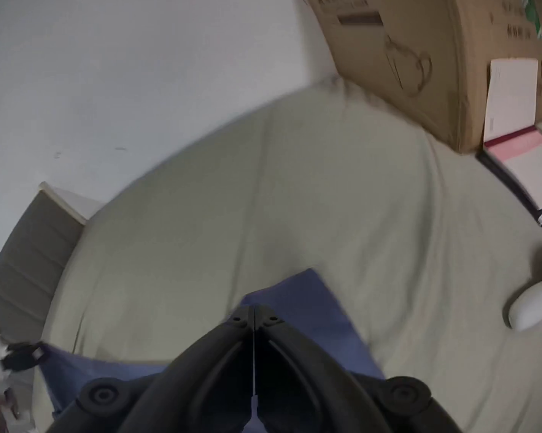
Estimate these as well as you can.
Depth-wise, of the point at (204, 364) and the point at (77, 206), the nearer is the point at (204, 364).
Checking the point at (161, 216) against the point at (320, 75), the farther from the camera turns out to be the point at (320, 75).
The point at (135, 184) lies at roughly 84.1 centimetres from the camera.
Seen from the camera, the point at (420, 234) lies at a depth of 22.9 centimetres.
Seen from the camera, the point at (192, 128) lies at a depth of 78.2 centimetres.
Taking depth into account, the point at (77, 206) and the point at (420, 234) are 149.5 centimetres apart.
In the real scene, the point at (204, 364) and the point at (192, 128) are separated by 87.9 centimetres, point to point.
